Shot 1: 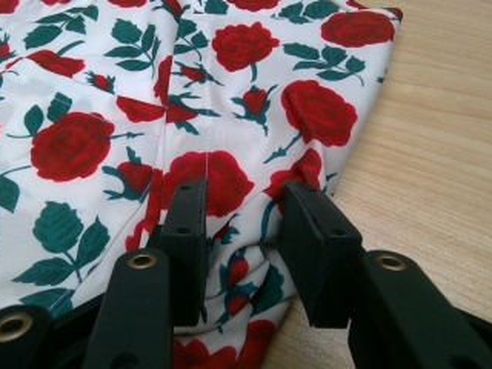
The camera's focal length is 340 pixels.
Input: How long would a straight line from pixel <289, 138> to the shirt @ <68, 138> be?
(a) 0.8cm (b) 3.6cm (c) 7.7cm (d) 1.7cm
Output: c
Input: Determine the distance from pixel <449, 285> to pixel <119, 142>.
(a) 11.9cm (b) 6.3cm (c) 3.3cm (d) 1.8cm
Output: a
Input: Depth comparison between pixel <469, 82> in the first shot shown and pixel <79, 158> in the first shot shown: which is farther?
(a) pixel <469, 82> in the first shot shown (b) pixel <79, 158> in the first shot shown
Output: a
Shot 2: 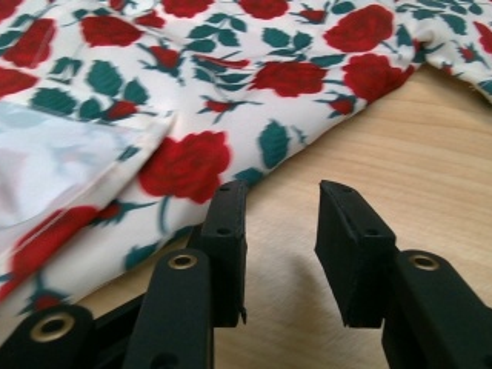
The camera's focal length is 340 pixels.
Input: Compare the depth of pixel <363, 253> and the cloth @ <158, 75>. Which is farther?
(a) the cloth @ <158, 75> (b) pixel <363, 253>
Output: a
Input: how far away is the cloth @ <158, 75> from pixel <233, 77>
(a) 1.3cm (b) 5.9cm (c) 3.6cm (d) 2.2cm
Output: c
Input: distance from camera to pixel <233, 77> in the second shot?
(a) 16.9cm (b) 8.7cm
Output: a
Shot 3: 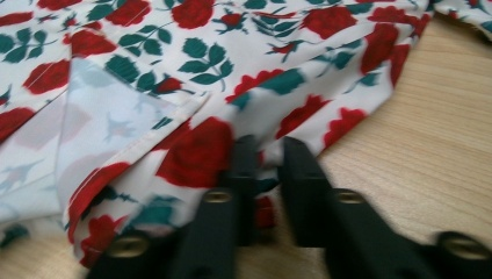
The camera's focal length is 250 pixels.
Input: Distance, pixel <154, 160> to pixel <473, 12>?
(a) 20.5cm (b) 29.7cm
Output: a
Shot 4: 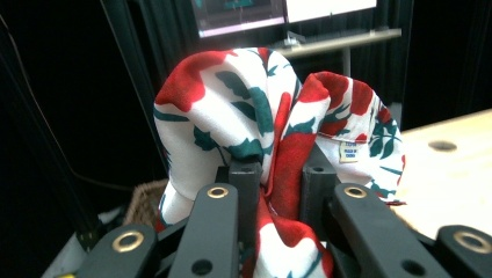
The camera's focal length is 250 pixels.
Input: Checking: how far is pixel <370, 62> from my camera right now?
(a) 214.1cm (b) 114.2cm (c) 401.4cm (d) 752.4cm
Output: a
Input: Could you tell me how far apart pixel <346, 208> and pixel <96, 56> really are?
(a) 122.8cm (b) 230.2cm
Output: a
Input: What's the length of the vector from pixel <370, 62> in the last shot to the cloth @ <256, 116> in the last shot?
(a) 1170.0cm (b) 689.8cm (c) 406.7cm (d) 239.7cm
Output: d
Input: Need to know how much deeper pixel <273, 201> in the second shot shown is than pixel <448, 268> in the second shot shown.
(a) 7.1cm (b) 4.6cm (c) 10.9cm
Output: a
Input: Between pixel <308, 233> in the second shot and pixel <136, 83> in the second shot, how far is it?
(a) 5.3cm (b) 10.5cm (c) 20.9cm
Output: b
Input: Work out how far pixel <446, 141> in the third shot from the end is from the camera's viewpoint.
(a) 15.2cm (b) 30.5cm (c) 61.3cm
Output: a
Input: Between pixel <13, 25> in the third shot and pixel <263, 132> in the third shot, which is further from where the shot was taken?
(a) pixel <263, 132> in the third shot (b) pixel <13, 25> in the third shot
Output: b
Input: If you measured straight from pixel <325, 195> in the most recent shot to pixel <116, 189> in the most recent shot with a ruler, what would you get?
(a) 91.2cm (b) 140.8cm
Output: b
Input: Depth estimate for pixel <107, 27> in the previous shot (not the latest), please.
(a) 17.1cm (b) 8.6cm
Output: a
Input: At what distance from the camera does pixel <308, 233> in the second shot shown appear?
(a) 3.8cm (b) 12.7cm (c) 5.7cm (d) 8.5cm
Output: b
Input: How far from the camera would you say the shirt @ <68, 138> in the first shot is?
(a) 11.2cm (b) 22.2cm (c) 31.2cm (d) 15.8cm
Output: a
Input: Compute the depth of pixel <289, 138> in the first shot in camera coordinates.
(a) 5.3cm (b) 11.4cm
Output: b
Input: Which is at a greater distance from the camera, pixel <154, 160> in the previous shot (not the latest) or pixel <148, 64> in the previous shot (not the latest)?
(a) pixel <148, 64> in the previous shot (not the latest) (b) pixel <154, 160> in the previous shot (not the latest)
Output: a
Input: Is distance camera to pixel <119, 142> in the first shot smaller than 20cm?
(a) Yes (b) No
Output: a
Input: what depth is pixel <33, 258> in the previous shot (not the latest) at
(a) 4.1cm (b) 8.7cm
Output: b
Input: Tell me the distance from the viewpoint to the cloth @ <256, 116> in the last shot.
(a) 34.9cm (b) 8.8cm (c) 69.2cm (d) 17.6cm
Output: b
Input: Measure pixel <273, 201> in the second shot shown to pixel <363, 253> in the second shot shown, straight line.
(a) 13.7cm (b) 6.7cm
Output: b
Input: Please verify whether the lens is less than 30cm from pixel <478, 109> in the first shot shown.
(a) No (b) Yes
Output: b
